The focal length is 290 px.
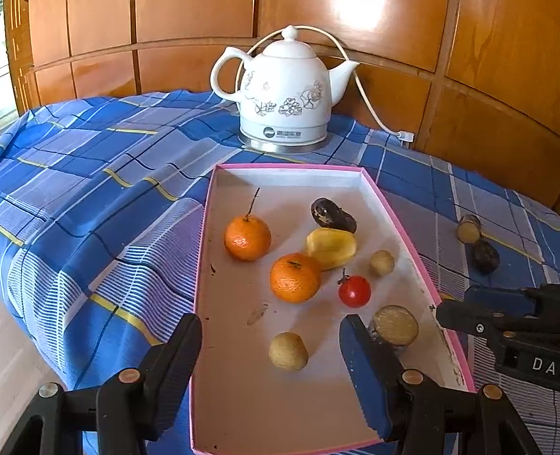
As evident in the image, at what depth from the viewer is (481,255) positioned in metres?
0.275

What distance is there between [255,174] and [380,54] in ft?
1.221

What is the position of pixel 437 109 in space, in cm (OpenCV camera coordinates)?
(31.5, -23.8, 48.4)

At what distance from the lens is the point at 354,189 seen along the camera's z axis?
1.187 ft

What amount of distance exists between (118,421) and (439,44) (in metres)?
0.629

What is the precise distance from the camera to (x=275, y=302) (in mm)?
227

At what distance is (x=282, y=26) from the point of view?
49.8 cm

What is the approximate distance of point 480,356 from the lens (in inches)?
7.69

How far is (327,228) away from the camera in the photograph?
0.891 feet

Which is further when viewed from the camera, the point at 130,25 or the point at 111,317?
the point at 130,25

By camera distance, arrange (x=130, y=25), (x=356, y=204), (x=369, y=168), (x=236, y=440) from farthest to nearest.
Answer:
(x=130, y=25) → (x=369, y=168) → (x=356, y=204) → (x=236, y=440)

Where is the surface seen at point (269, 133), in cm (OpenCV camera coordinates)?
(-1.6, -14.3, 42.6)

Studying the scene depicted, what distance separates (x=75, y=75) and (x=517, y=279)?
51.87 inches

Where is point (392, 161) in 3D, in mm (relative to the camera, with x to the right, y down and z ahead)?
(189, -112, 456)

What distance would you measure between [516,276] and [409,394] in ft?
1.157

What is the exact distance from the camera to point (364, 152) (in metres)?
0.471

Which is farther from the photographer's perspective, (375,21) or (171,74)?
(171,74)

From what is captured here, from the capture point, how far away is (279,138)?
42.9 cm

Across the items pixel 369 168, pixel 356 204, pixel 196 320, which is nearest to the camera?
pixel 196 320

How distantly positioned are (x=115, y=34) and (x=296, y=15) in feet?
1.838

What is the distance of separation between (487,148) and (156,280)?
0.626 metres

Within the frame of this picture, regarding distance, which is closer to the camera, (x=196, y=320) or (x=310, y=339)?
(x=196, y=320)

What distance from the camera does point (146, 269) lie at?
224 millimetres
